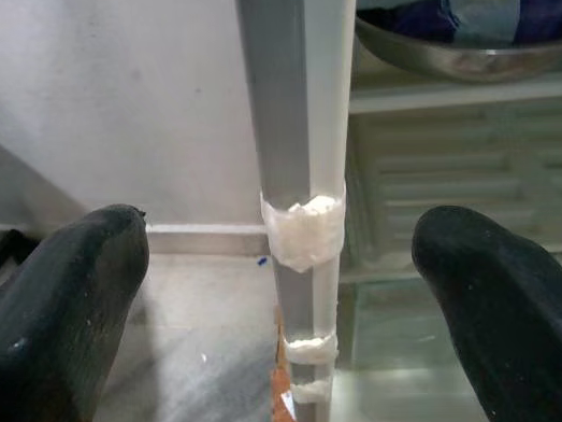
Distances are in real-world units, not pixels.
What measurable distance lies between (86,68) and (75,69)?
0.056 ft

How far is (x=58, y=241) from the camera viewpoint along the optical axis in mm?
71

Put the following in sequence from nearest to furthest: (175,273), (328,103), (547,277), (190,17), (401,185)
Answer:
(547,277)
(328,103)
(401,185)
(190,17)
(175,273)

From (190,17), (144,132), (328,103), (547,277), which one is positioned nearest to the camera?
(547,277)

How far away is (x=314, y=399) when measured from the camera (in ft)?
1.001

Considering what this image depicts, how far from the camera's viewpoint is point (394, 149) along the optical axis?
0.401 metres

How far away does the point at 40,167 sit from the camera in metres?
0.756

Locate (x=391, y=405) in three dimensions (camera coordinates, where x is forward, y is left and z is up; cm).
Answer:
(48.6, -12.1, -21.4)

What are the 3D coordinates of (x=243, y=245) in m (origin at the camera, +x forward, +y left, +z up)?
(0.877, 0.077, -0.070)

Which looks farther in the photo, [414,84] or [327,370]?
[327,370]

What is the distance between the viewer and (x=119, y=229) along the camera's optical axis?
0.264 feet

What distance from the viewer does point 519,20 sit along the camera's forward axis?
21.5 cm

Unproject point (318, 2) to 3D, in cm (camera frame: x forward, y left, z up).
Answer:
(10.0, -0.9, 4.8)

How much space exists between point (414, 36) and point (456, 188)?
17.2 centimetres

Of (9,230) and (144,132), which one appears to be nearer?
(144,132)

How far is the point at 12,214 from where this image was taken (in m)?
0.858

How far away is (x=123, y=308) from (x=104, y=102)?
633mm

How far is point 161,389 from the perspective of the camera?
0.746 metres

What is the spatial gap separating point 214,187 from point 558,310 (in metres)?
0.734

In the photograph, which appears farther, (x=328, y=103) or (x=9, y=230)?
(x=9, y=230)

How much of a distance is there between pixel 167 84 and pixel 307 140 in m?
0.537

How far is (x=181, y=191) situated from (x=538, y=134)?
571 mm

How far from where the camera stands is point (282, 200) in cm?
14.7
